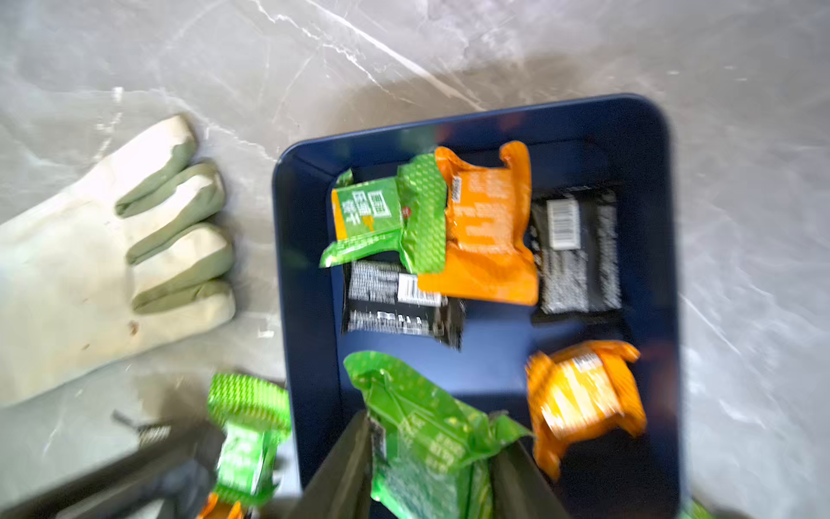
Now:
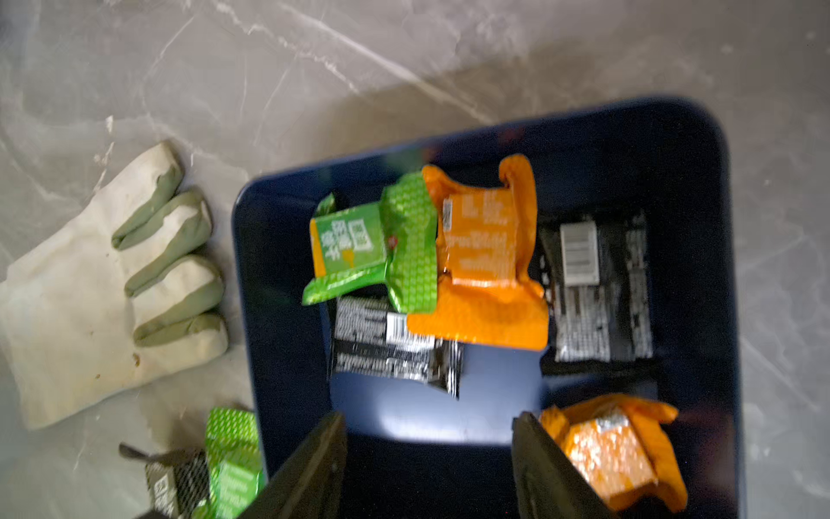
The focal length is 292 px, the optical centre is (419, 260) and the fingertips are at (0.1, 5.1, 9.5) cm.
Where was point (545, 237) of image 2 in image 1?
[536, 210]
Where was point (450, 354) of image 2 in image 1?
[454, 310]
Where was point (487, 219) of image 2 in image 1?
[490, 193]
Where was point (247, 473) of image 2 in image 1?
[251, 432]
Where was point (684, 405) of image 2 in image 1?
[642, 347]
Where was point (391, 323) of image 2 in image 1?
[403, 283]
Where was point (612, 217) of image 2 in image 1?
[589, 195]
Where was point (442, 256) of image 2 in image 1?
[450, 224]
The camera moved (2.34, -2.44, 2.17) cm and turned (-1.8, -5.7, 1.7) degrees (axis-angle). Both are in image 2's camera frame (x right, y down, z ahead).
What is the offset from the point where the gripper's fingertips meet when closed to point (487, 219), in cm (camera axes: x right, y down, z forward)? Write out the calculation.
Match in image 1: (490, 193)
Lens distortion: small
Without the rotation = (490, 193) rotated by (1.8, 5.7, -1.7) degrees = (520, 179)
Shift in y = 179 − 219 = -40 px
Pixels from centre = 179 − 260 = -81 px
Depth = (focal length × move down − pixels from centre × move ahead) / shift = (292 × (-2.44) − (-81) × 2.17) / (-40) = (-712.48 − (-175.77)) / (-40) = -536.71 / (-40) = 13.4 cm
Right of the camera = (x − centre x) × depth / focal length = (487 − 419) × 13.4 / 292 = 3.1 cm
Down from the camera = (y − centre y) × depth / focal length = (219 − 260) × 13.4 / 292 = -1.9 cm
From the fingertips = (right, down, depth) − fingertips = (3.1, -1.9, 13.4) − (0.1, 5.1, 9.5) = (3.0, -7.0, 3.9) cm
Between the fingers? no
